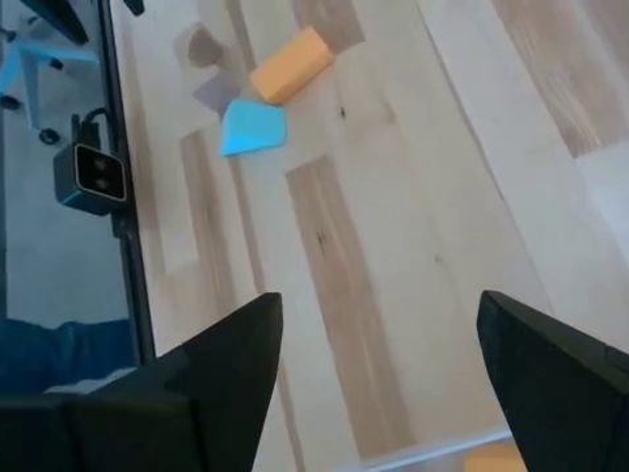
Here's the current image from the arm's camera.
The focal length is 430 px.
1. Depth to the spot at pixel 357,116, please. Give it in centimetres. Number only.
30.4
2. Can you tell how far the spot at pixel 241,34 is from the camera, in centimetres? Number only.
37.0
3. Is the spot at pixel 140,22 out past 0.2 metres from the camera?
Yes.
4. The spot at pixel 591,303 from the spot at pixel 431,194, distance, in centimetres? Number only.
10.9
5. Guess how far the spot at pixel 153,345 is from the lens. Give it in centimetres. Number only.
33.5
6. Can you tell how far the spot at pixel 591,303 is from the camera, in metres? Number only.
0.218
